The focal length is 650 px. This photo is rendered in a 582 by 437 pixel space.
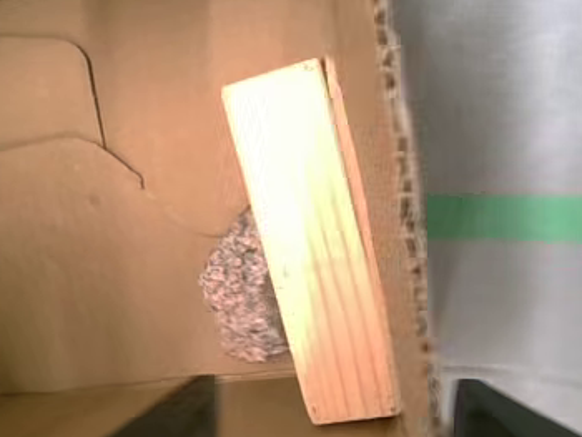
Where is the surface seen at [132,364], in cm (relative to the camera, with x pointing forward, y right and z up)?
(31.2, -7.8, -7.2)

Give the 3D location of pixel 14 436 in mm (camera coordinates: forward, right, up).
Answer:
(268, -120, -94)

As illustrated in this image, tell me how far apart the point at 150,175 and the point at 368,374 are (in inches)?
5.53

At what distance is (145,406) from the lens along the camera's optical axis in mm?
283

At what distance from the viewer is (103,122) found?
0.989 feet

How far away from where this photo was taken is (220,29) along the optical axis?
286 mm

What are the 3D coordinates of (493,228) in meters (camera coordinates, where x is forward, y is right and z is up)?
(0.273, 0.085, -0.005)

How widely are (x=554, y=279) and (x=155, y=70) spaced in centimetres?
19.5

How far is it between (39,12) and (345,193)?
0.594ft

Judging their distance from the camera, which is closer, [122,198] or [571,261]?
[571,261]

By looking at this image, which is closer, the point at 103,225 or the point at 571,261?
the point at 571,261

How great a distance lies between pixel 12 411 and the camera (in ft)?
0.987

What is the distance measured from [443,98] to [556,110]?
0.045 metres

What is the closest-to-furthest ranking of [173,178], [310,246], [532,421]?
[532,421]
[310,246]
[173,178]

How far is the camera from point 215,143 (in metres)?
0.291

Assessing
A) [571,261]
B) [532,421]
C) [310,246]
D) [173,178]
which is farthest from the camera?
[173,178]

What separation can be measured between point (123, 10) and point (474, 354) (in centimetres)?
21.7

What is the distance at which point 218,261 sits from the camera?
0.276 metres

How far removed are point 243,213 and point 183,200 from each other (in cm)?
3.0

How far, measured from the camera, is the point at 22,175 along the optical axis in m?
0.312

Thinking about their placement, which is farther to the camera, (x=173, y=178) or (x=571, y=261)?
(x=173, y=178)

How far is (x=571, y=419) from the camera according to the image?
10.68 inches

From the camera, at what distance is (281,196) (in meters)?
0.223
